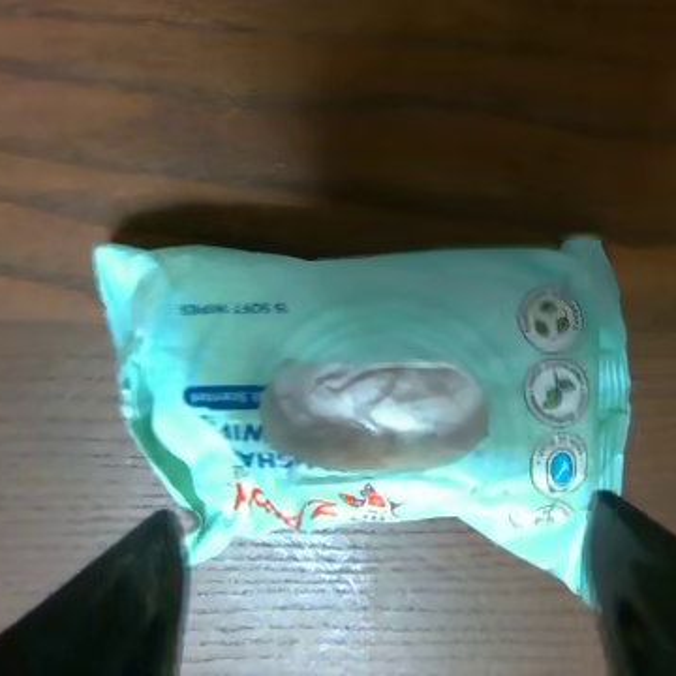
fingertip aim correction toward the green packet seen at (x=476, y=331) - 0.021 meters right, 0.020 meters up.
